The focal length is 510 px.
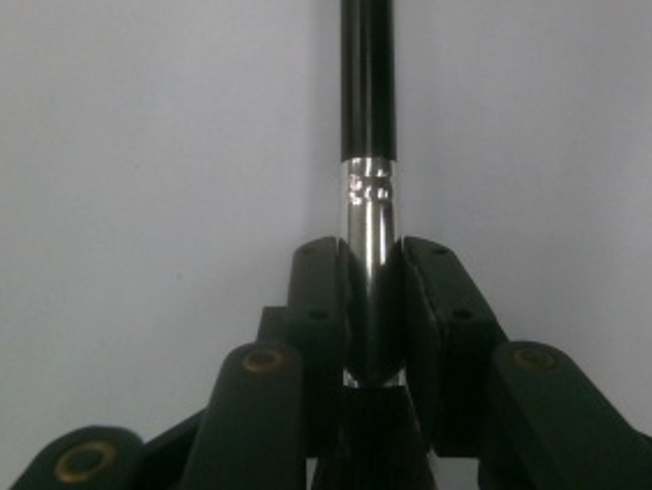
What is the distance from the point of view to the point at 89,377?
10.9cm

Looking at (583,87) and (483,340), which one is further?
(583,87)

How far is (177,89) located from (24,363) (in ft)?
0.23

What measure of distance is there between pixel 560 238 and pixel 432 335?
2.48 inches

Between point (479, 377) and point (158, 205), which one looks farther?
point (158, 205)

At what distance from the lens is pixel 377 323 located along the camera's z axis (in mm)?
86

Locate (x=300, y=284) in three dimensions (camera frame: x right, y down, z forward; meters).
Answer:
(-0.004, 0.006, 0.081)

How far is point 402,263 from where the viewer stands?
90 millimetres

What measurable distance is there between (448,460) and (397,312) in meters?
0.03

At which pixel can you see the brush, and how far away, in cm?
(370, 75), 9.2 cm

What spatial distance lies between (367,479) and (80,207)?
8.5 cm

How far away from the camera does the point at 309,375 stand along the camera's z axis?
0.07 metres

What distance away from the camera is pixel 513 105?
0.404 feet

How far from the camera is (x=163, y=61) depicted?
0.12 metres

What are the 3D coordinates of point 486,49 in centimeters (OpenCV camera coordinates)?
(4.0, -4.8, 12.5)

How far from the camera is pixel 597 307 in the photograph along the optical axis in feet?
0.39

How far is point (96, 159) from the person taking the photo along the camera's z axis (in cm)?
11.6
